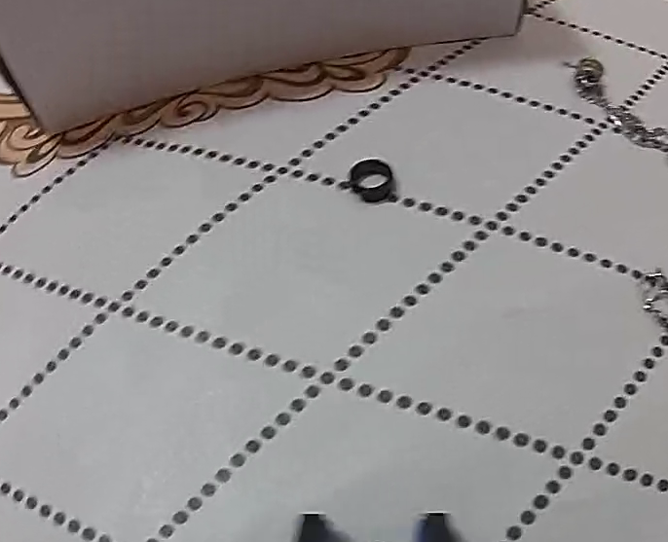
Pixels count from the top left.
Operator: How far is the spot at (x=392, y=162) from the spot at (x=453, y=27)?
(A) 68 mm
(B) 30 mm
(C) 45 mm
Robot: A
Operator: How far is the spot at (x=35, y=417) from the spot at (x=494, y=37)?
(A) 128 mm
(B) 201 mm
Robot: B
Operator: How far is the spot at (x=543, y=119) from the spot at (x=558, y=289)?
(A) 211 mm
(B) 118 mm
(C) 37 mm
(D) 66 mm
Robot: D
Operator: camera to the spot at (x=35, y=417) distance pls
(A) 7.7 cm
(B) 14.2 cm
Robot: B
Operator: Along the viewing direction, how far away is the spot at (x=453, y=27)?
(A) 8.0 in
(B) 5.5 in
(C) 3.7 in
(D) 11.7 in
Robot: A
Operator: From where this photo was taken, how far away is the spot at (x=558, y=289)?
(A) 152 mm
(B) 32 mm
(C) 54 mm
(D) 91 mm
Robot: A
